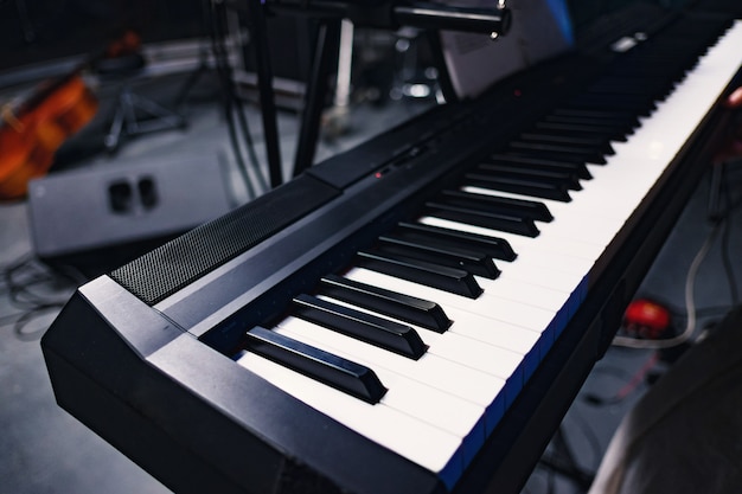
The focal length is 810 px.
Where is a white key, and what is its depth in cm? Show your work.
Pixel: (407, 366)
Edges: (279, 324), (504, 397)
Size in pixels = √((504 - 279)² + (397 - 324)²) = 237 px
Real size ≈ 12.8 cm
Distance = focal length × real size / size in pixels = 810 × 12.8 / 237 = 43.7 cm
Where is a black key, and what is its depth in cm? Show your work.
Pixel: (317, 364)
Edges: (245, 334), (385, 392)
Size in pixels = √((385 - 245)² + (392 - 334)²) = 152 px
Real size ≈ 8.2 cm
Distance = focal length × real size / size in pixels = 810 × 8.2 / 152 = 43.7 cm
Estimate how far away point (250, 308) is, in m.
0.471
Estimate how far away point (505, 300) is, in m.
0.491
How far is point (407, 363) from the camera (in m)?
0.446
